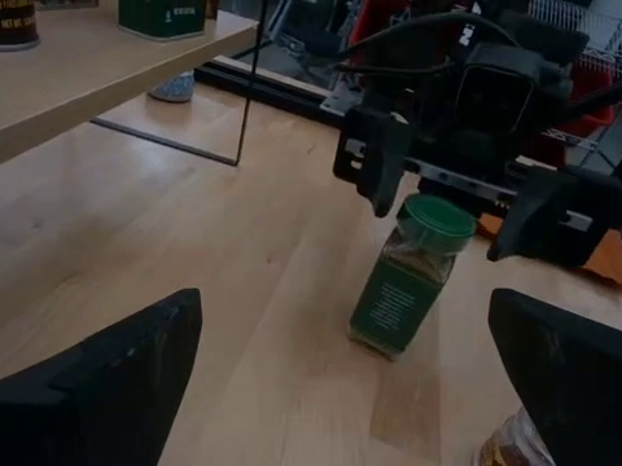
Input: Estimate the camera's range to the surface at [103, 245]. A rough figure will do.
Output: 32 centimeters, roughly.
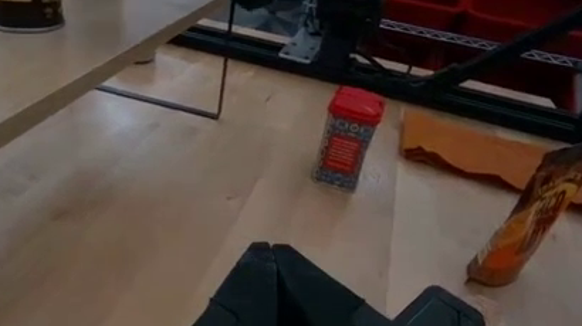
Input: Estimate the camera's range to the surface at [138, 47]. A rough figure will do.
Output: 28 centimeters, roughly.
